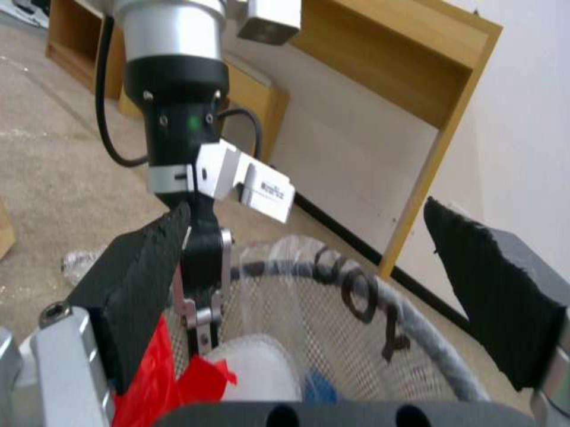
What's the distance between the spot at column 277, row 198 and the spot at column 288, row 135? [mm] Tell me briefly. Approximately 1302 mm.
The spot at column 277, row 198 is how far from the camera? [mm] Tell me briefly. Somewhere near 210 mm.
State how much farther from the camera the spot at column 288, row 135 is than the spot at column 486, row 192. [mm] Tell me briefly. 295 mm behind.
